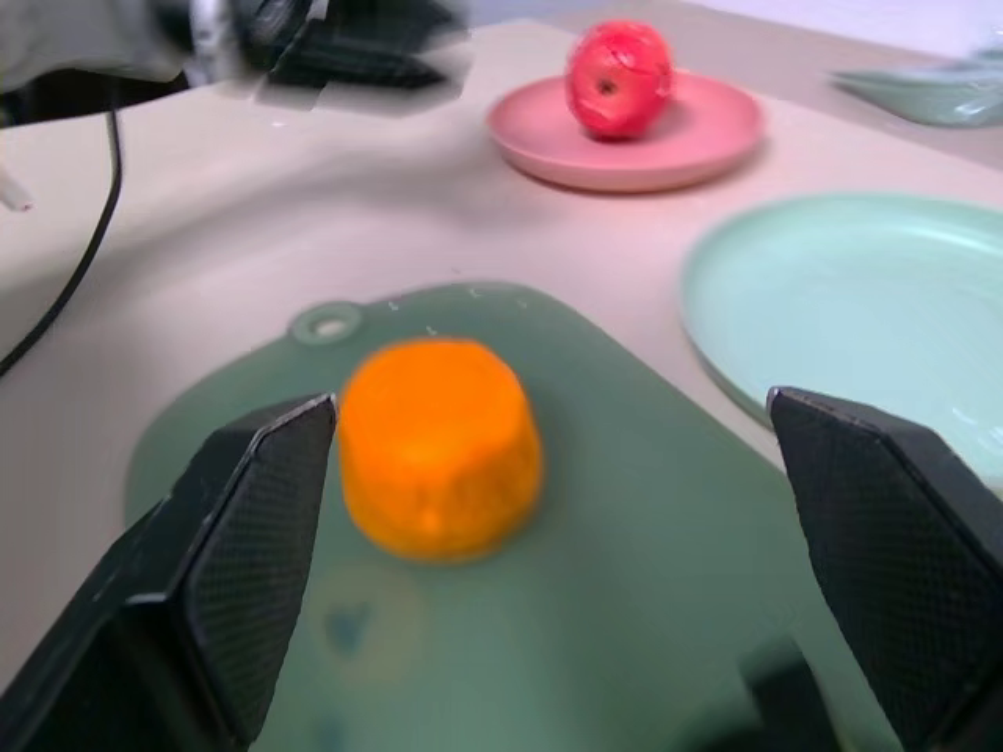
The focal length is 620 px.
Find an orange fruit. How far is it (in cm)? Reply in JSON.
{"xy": [441, 455], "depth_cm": 17.0}
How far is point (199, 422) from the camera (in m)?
0.26
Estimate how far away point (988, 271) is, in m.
0.28
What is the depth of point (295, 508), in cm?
8.2
